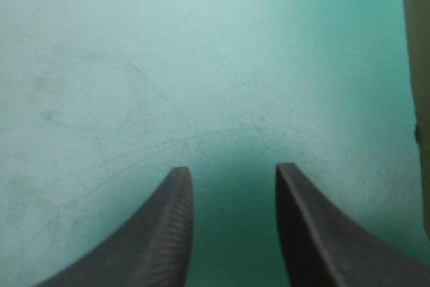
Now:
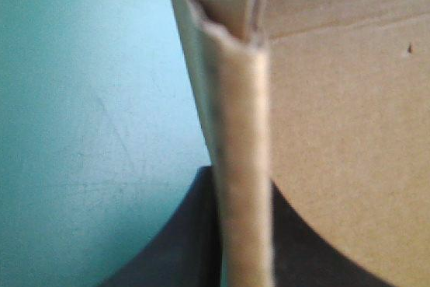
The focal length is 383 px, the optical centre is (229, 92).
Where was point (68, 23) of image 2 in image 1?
[103, 0]
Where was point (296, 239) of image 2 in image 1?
on the gripper
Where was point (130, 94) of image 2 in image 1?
[179, 59]
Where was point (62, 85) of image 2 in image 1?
[122, 59]
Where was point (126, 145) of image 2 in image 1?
[193, 104]
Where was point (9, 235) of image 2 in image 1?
[134, 198]
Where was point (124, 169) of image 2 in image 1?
[199, 125]
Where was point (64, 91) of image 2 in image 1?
[126, 64]
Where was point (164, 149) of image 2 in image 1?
[222, 103]
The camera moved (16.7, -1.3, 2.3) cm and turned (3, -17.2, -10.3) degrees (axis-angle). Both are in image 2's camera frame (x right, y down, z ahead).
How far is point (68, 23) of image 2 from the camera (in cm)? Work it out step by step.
Match in image 1: (103, 0)
Lens distortion: small
Corrected for the turn = (103, 0) rotated by (-3, 17.2, 10.3) degrees = (238, 15)
Shift in x = 238 - 68 = 170 px
Pixels from centre = 238 - 229 = 9 px
Depth = (focal length × move right - pixels from centre × move ahead) / shift = (383 × 16.7 - 9 × 2.3) / 170 = (6396.1 - 20.7) / 170 = 6375.4 / 170 = 37.5 cm
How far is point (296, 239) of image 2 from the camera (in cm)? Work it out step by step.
Match in image 1: it moves with the camera, so can't triangulate
Estimated depth ≈ 7.6 cm
